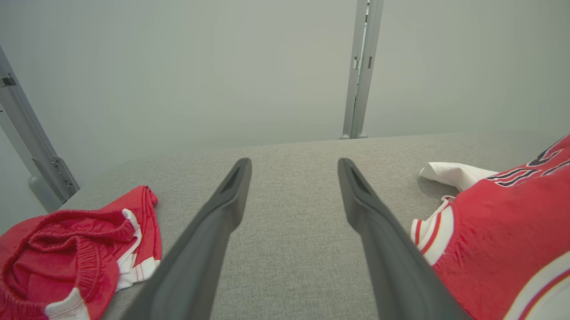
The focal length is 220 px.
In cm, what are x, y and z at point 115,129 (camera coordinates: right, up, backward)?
(-52.8, 7.5, -66.5)

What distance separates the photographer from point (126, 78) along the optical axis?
0.601m

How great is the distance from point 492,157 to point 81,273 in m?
0.590

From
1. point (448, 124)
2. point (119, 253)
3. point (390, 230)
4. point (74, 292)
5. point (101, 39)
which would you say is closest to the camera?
point (390, 230)

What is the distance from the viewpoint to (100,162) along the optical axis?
2.328 ft

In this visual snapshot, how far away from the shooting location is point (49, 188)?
59.5 centimetres

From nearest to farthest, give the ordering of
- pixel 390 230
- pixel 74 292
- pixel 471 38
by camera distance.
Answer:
pixel 390 230
pixel 74 292
pixel 471 38

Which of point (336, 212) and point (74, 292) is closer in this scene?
point (74, 292)

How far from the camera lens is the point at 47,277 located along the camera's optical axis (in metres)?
0.175

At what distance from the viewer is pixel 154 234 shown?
0.241 metres

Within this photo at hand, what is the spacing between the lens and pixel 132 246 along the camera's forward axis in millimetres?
225

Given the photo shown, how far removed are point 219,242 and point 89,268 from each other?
0.681 ft

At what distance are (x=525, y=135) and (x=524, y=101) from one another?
486mm

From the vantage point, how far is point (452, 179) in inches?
10.25

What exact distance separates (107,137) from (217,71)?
412 millimetres

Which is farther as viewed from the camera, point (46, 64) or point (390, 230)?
point (46, 64)

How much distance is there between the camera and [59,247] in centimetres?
19.2

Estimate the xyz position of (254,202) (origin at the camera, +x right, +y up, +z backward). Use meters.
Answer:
(-0.040, -0.064, -0.286)

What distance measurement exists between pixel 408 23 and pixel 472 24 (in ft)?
0.691

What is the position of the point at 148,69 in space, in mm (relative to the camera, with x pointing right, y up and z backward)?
(-380, 237, -597)

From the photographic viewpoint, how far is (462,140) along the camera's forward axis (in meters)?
0.447

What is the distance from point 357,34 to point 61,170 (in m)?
1.040

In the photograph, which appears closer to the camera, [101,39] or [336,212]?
[336,212]
